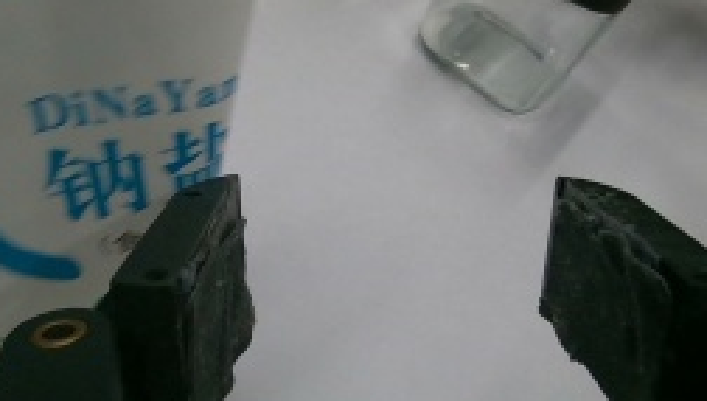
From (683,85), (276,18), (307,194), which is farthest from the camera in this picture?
(683,85)

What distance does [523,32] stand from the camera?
10.52 inches

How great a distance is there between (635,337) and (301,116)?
7.55 inches

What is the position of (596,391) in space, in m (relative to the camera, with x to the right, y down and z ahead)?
(0.089, 0.070, 0.225)

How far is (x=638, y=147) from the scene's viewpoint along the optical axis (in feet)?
1.04

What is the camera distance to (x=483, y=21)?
275 millimetres

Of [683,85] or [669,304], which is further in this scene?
[683,85]

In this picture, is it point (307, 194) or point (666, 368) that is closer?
point (666, 368)

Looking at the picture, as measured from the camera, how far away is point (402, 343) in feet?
0.69

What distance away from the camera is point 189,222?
8.5 cm

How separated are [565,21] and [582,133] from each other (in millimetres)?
73

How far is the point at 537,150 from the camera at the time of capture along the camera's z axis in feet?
0.95

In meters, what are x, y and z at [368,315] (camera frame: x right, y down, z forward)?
(0.005, 0.040, 0.212)

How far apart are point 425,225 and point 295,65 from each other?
0.09 m

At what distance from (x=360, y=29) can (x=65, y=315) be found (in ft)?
0.83

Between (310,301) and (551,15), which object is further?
(551,15)

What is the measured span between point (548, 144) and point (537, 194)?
3.6 cm

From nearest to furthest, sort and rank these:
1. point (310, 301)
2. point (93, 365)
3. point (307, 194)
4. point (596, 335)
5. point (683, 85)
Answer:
point (93, 365) → point (596, 335) → point (310, 301) → point (307, 194) → point (683, 85)

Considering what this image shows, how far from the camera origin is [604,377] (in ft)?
0.29

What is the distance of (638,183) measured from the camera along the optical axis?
0.30 meters

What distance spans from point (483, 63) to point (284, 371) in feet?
0.56

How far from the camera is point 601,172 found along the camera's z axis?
297 millimetres

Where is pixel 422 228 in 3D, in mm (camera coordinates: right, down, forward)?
(27, 11, 242)
